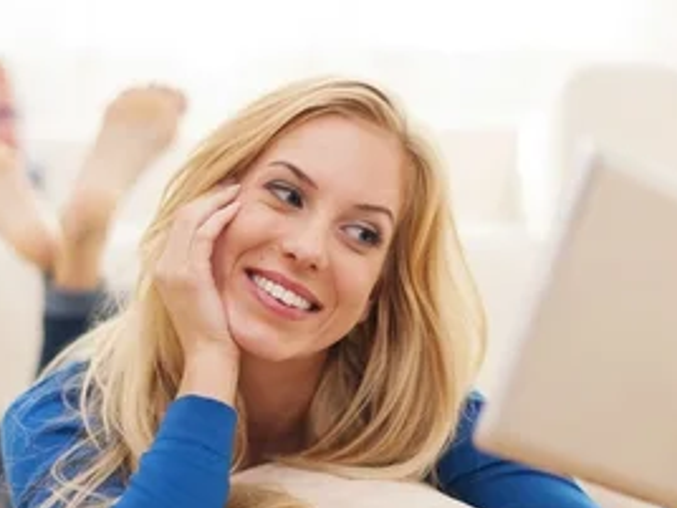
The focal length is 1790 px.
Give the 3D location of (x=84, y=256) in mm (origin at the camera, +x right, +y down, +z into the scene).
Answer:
(-293, 3, 2059)

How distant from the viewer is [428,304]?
4.71 ft

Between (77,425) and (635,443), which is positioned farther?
(77,425)

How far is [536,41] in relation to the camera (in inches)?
150

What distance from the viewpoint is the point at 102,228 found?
2052 millimetres

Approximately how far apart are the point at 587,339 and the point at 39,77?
8.60 feet

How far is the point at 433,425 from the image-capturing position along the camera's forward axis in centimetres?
146

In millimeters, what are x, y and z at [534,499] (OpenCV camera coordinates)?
(159, 199, 1459)

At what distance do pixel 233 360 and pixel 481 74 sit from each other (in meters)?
2.48

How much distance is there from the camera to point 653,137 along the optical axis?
8.72 feet

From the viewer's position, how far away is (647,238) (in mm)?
1080

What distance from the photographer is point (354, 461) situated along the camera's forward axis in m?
1.44

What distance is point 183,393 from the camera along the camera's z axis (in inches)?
51.2

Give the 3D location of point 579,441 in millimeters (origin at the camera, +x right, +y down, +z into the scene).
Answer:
(145, 113, 1086)

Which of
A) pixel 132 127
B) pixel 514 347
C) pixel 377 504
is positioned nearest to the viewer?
pixel 514 347

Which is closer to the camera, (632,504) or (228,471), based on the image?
(228,471)

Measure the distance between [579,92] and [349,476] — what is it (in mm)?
1401

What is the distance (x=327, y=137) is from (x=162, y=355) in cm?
22

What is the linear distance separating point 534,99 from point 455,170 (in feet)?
2.02

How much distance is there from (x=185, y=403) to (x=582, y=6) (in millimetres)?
2694

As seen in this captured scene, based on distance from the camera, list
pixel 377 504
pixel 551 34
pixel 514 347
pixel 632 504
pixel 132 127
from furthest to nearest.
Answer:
1. pixel 551 34
2. pixel 132 127
3. pixel 632 504
4. pixel 377 504
5. pixel 514 347

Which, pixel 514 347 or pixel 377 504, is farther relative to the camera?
pixel 377 504

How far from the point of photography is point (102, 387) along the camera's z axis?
1.43 meters
